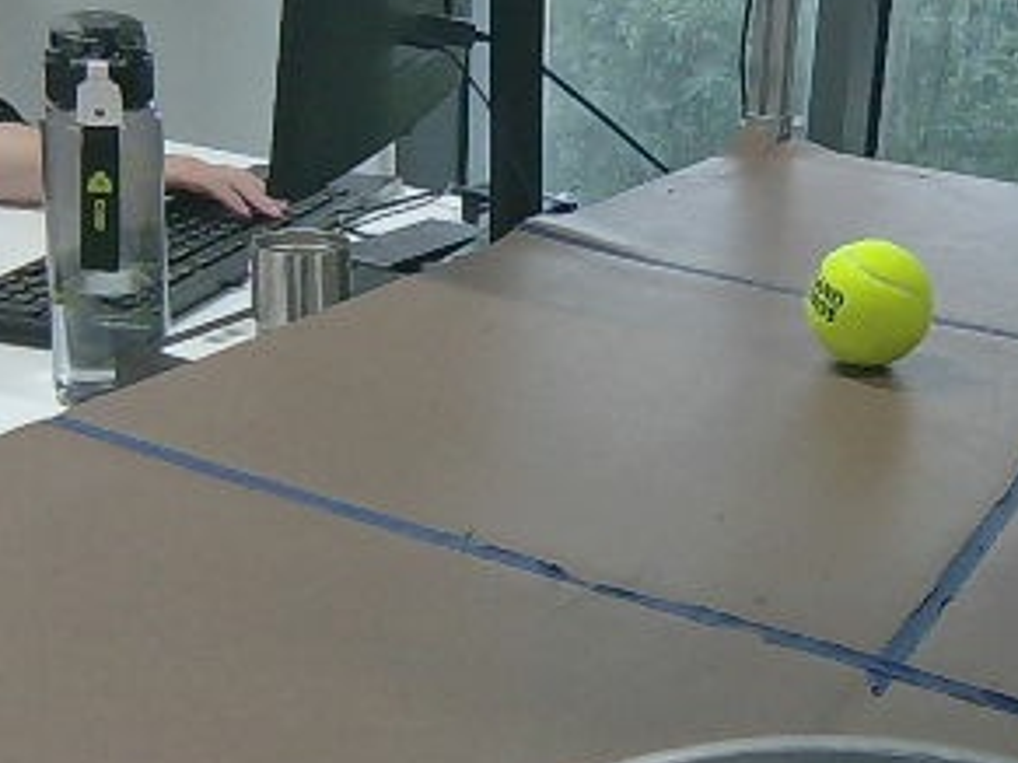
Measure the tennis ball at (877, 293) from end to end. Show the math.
Actual size ≈ 6.7 cm
Edges: (825, 346), (914, 257)
Apparent size = √((914 − 825)² + (346 − 257)²) = 126 px
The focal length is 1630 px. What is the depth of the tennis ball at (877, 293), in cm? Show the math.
Distance = focal length × actual size / apparent size = 1630 × 6.7 / 126 = 86.7 cm
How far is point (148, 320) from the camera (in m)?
1.008
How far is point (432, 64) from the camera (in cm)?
126.2
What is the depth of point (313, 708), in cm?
52.1
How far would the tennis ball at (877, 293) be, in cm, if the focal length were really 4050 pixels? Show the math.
Distance = focal length × actual size / apparent size = 4050 × 6.7 / 126 = 215.4 cm
